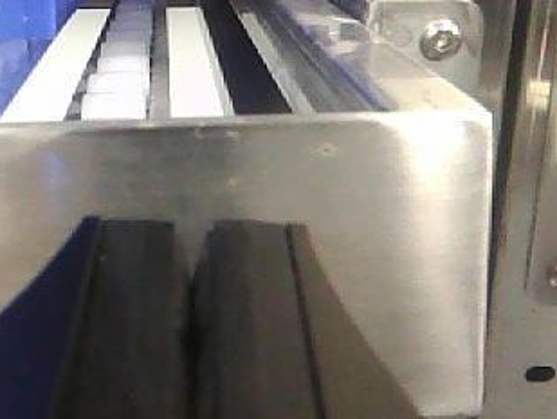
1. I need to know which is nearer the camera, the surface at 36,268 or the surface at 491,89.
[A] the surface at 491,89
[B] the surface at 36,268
[B]
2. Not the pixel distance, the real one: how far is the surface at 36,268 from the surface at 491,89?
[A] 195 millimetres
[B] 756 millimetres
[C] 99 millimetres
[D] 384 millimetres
[A]
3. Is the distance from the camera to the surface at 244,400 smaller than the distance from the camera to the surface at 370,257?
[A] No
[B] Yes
[B]
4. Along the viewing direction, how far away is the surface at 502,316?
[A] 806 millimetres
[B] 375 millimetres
[B]
